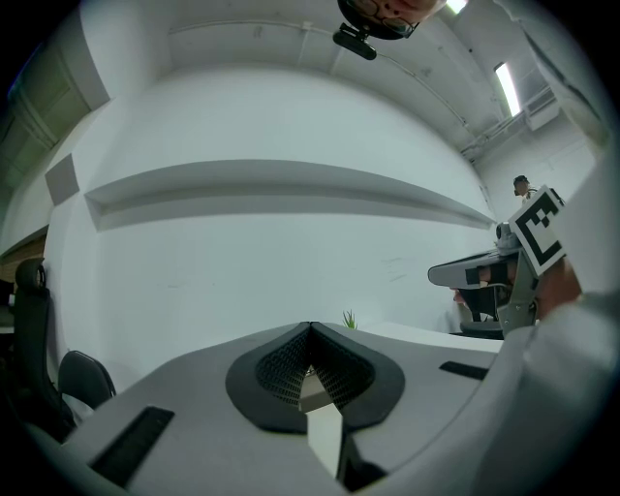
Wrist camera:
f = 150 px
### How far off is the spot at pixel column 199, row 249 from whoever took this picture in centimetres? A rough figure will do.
~52cm

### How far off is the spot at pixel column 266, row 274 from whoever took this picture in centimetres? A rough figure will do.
~57cm

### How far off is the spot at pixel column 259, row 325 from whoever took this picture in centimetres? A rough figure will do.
~51cm

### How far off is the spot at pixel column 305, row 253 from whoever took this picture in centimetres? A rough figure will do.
~64cm

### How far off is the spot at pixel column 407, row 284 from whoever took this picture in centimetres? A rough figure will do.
~76cm

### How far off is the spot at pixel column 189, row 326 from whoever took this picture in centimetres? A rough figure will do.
~43cm

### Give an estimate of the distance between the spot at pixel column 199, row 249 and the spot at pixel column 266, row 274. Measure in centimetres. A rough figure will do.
~31cm

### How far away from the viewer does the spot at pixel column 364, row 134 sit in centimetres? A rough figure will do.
~76cm

